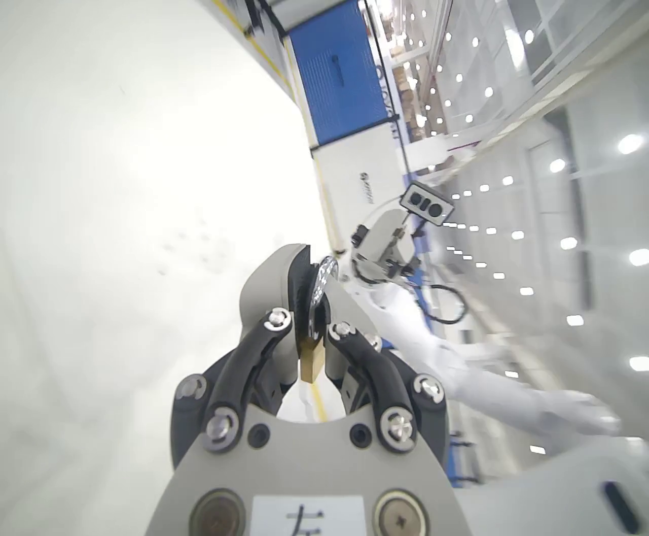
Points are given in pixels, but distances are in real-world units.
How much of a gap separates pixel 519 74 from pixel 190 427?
6709 mm

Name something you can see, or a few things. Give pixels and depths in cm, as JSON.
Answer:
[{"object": "white table", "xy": [101, 152], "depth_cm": 17.4}]

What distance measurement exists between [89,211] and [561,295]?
262.14 inches

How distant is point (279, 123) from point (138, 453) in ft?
1.88

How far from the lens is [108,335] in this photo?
0.16 m

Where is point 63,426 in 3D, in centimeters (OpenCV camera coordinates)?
(-15.0, 9.4, 13.0)

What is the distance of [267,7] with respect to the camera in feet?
7.86

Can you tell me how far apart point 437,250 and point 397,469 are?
25.490 feet

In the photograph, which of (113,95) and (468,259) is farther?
(468,259)

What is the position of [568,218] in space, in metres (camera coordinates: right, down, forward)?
(4.766, -0.937, 4.240)

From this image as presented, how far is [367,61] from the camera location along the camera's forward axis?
105.55 inches

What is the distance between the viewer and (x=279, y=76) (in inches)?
100.36

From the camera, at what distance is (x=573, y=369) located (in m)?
4.33

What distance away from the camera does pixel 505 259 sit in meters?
5.69

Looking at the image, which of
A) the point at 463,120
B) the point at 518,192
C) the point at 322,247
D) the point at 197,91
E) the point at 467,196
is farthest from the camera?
the point at 467,196

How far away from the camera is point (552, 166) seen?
174.51 inches

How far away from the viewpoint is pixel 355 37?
264.6cm

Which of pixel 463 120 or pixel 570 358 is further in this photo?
pixel 463 120
